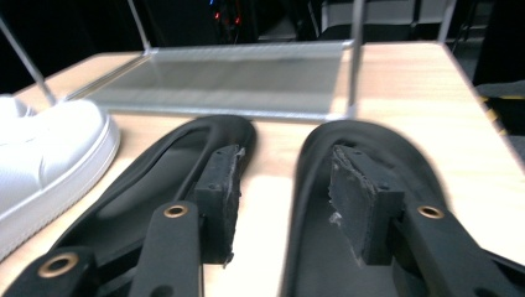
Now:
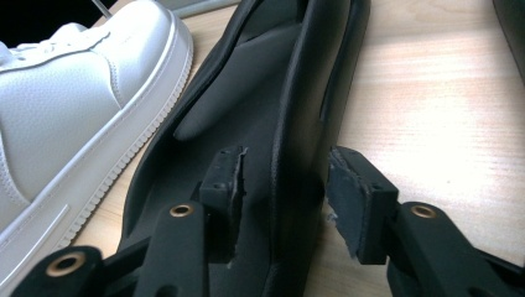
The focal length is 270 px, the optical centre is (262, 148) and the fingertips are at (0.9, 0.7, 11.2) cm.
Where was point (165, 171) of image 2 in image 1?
[78, 242]
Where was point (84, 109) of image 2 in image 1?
[6, 186]
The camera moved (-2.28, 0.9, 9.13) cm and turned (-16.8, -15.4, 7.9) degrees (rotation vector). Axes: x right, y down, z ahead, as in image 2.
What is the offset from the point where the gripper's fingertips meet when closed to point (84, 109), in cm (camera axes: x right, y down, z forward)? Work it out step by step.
Match in image 1: (6, 186)
Lens distortion: small
With the camera's turn undone = (6, 186) rotated by (16.8, 15.4, -7.9) degrees = (121, 131)
Disparity in x = 121 - 84 = 37 px
Pixels from centre = 121 - 262 = -141 px
Depth = (focal length × move right - pixels from centre × move ahead) / disparity = (270 × (-2.28) - (-141) × 9.13) / 37 = (-615.6 - (-1287.33)) / 37 = 671.73 / 37 = 18.2 cm
Right of the camera = (x - centre x) × depth / focal length = (84 - 262) × 18.2 / 270 = -12.0 cm
Down from the camera = (y - centre y) × depth / focal length = (109 - 148) × 18.2 / 270 = -2.6 cm
From the fingertips = (right, down, depth) - fingertips = (-12.0, -2.6, 18.2) - (0.9, 0.7, 11.2) = (-12.9, -3.3, 7.0) cm
Between the fingers? no
